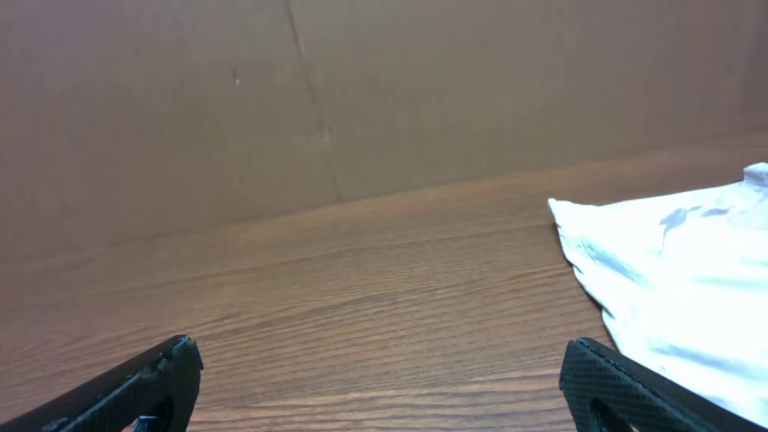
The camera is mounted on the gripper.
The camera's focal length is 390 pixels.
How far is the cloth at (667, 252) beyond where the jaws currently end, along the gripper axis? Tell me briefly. 0.241 m in the pointing direction.
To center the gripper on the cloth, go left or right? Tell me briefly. Easy: right.
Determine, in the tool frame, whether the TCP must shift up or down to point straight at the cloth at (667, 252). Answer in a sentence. Move down.
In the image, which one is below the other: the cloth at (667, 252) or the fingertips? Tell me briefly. The fingertips appear below the cloth at (667, 252) in the image.
